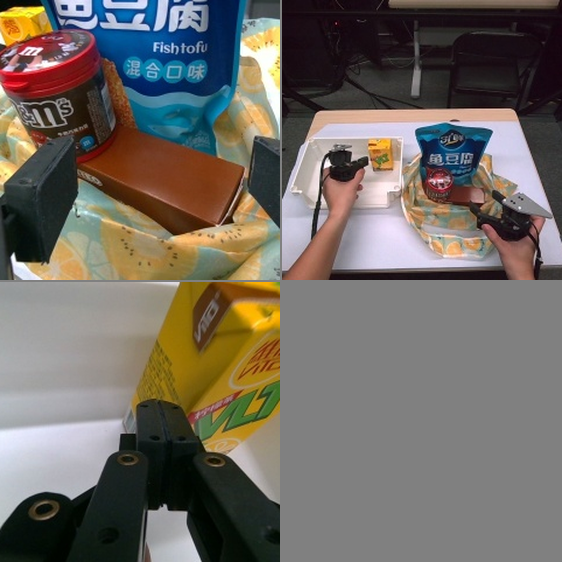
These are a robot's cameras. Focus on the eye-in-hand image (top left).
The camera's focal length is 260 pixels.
Q: Measure longest side of the brown box at pixel x=168, y=176. Report lengths in inches.
A: 3.7
Q: I'm about to grab the brown box at pixel x=168, y=176. How wide is it (inches)?
A: 2.1
Q: Tell me the distance from the viewpoint to the brown box at pixel x=168, y=176. Report lengths in inches.
A: 6.6
